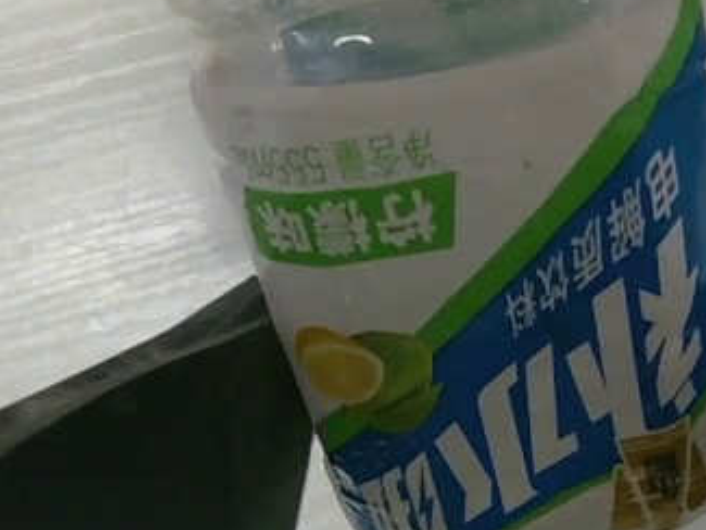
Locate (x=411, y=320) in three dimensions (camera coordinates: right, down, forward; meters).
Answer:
(0.007, 0.006, 0.100)

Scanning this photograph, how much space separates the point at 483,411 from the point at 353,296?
0.019m

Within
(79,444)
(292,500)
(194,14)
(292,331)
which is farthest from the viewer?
(194,14)

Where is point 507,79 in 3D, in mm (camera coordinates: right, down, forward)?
(15, -18, 90)

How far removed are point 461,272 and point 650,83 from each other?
0.090 feet

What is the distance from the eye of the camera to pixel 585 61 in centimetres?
8.9

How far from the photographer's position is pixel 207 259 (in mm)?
176

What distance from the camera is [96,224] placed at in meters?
0.173

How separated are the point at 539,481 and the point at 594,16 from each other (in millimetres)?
52

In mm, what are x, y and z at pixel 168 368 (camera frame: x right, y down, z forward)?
(-18, 10, 103)

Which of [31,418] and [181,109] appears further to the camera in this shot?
[181,109]

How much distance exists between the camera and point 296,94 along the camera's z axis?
9.5cm

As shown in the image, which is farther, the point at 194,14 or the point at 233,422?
the point at 194,14

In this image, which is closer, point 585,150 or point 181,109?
point 585,150

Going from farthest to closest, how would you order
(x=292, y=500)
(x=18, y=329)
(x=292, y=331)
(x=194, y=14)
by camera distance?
(x=18, y=329) > (x=194, y=14) > (x=292, y=500) > (x=292, y=331)

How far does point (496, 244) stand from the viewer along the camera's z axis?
3.74 inches

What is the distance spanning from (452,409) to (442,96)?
1.38 inches

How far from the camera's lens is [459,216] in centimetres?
9.4

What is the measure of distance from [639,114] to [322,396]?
0.155 feet

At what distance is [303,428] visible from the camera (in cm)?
13.8

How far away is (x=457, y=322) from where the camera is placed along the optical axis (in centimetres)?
9.9

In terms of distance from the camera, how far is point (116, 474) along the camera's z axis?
83 millimetres
